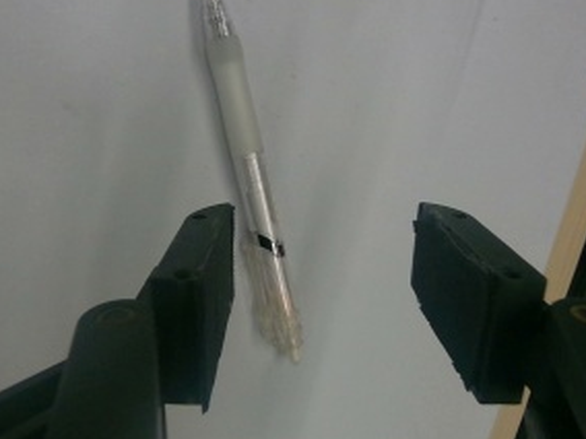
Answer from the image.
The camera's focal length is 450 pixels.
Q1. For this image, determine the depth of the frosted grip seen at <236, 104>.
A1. 148 mm

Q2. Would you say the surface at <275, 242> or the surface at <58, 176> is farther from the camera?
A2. the surface at <275, 242>

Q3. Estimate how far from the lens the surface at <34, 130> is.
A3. 127 mm

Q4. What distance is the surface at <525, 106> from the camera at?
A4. 246 mm

